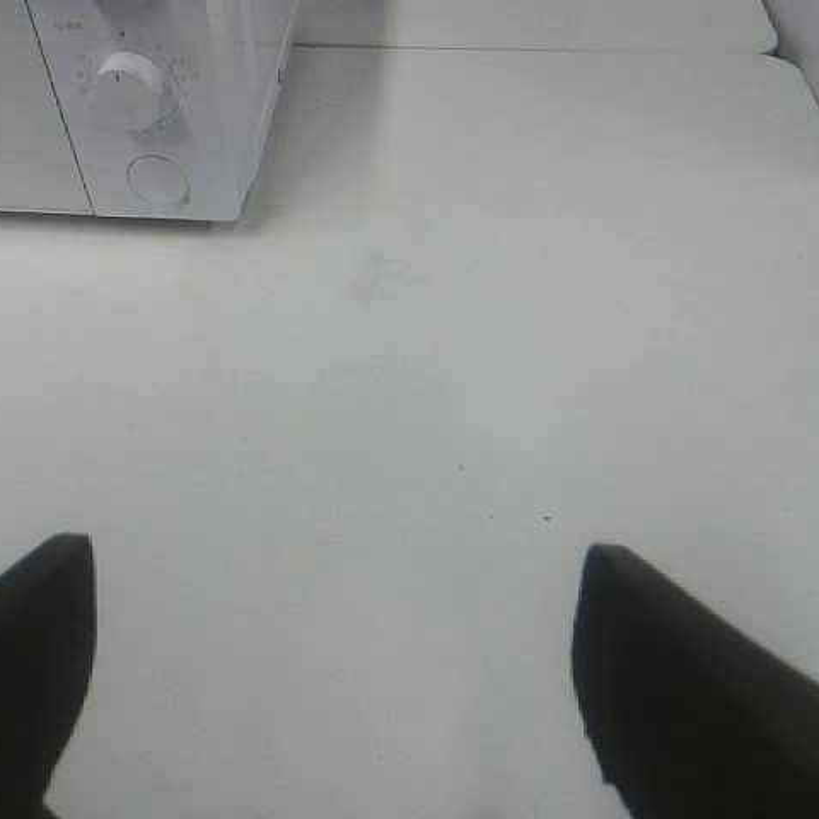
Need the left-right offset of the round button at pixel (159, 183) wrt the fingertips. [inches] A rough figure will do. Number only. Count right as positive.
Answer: -4
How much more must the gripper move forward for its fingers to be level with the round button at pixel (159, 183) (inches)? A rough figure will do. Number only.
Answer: 17
